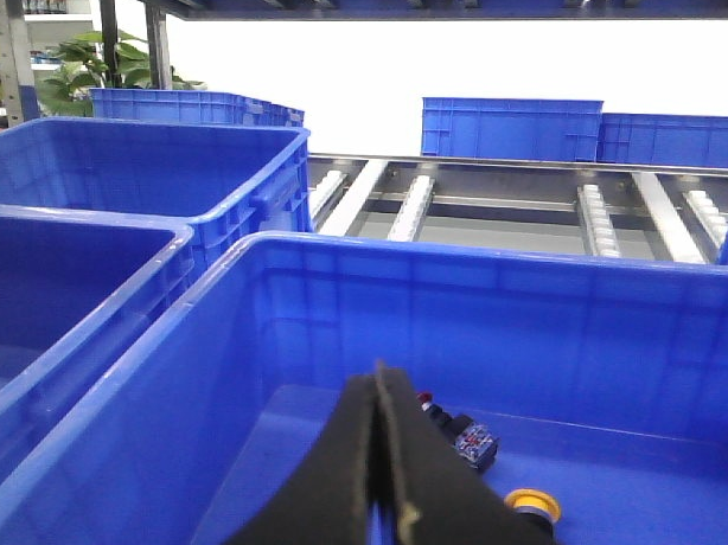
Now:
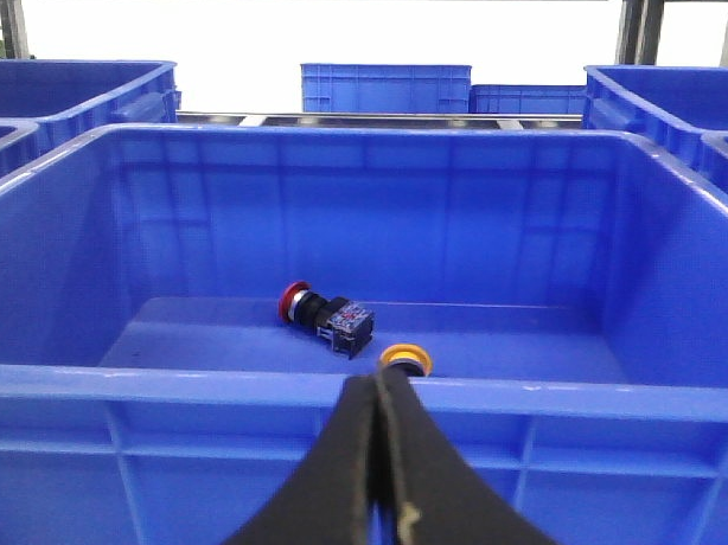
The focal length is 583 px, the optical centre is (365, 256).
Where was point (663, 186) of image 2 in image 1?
out of view
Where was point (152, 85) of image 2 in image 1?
[289, 160]
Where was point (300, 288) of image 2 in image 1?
[424, 399]
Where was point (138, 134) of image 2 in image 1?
[279, 243]
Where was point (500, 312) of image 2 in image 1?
[635, 441]
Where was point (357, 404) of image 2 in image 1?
on the gripper
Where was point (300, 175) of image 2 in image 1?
[431, 291]
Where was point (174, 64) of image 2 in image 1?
[308, 133]
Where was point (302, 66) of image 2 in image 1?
[424, 100]
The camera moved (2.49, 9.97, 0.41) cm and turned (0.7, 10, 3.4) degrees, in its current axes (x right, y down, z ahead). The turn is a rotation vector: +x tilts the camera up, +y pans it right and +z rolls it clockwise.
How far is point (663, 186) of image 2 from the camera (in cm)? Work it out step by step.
Match in image 1: out of view, so can't triangulate
Depth ≈ 39.2 cm
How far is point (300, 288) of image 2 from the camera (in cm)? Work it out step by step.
Match in image 1: (424, 399)
Lens distortion: small
Corrected for the turn = (424, 399) rotated by (-0.7, -10, -3.4) degrees = (331, 405)
Shift in y = 405 - 288 = 117 px
Pixels from centre = 405 - 256 = 149 px
Depth = (focal length · move down - pixels from centre · move ahead) / shift = (583 · 9.97 - 149 · 0.41) / 117 = (5812.51 - 61.09) / 117 = 5751.42 / 117 = 49.2 cm
